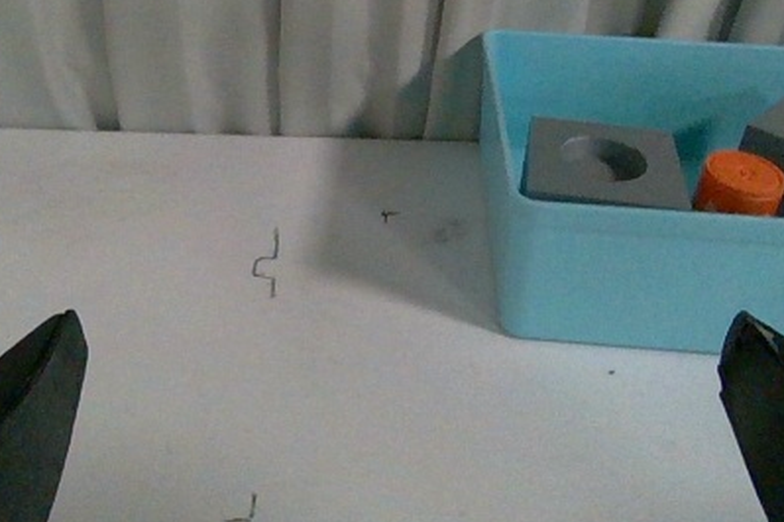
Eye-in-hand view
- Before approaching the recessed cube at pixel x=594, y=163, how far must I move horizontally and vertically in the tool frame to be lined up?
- Right: 167 mm and down: 180 mm.
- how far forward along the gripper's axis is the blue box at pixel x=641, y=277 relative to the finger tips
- 261 mm.
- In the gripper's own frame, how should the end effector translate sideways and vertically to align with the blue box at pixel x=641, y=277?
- Right: 171 mm and down: 203 mm.
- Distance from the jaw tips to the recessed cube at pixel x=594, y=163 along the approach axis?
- 346 mm.
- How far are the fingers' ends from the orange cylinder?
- 437 mm.
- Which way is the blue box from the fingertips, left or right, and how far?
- Right: 171 mm.
